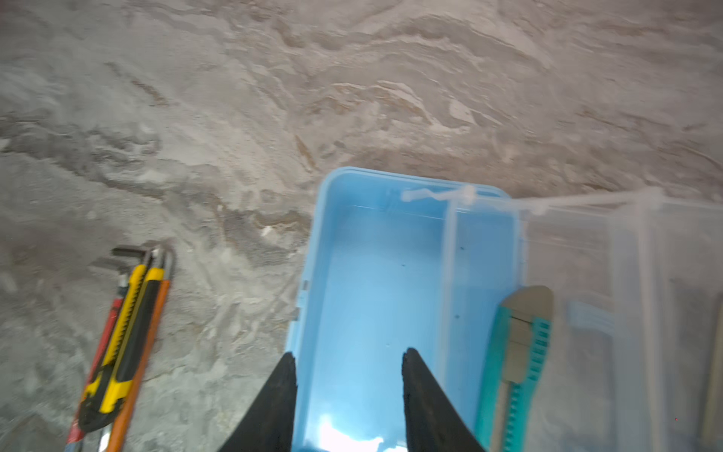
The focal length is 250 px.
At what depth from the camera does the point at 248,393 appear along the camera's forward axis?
24.6 centimetres

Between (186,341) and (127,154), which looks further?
(127,154)

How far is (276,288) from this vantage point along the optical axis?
0.870 feet

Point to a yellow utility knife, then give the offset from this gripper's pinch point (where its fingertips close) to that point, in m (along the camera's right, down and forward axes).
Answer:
[125,344], offset (-0.209, 0.060, 0.149)

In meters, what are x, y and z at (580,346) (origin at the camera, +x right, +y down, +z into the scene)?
(0.218, 0.107, 0.231)

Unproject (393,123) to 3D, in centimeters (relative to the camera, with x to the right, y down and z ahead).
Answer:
(5.8, -10.8, 29.4)

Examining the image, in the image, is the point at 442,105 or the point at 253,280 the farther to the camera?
the point at 442,105

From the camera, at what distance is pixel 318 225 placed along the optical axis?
0.655 feet

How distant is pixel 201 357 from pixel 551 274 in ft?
1.176

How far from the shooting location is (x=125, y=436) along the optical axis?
24.8 cm

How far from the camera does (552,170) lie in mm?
267

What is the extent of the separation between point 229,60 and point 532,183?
0.392 m

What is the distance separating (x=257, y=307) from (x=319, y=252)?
11.2 cm

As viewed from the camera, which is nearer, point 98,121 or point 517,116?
point 517,116

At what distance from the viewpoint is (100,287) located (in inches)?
11.15

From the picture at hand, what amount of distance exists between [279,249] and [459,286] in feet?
0.618

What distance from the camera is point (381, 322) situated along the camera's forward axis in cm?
24.7

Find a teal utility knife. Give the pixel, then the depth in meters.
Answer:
(516,364), 0.155 meters

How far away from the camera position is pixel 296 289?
26.3 centimetres
